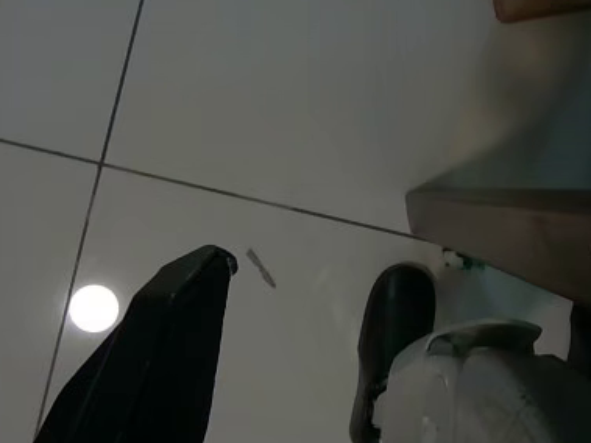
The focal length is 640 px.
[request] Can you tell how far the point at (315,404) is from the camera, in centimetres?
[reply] About 66.1 centimetres from the camera.
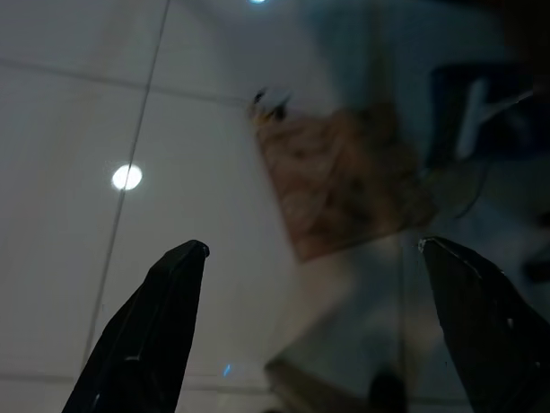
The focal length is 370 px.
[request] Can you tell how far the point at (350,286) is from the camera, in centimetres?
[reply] About 78.3 centimetres from the camera.
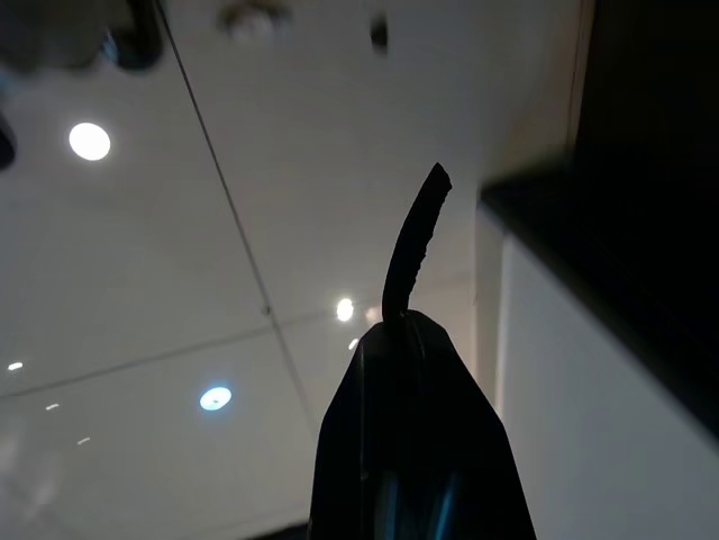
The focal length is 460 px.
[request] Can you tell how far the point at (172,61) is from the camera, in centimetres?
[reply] About 58.2 centimetres from the camera.
